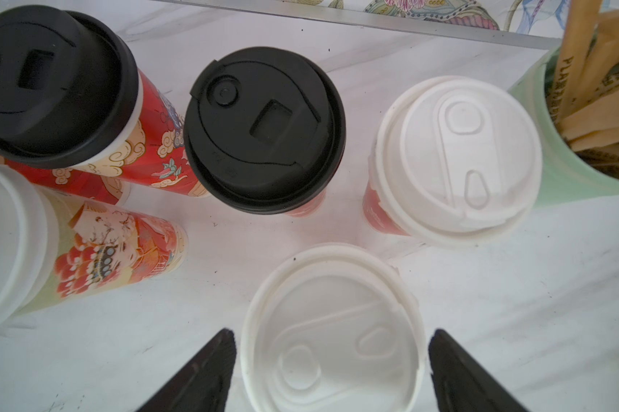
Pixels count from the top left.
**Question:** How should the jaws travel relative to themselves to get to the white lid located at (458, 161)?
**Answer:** right 61 mm, then up 54 mm, then forward 52 mm

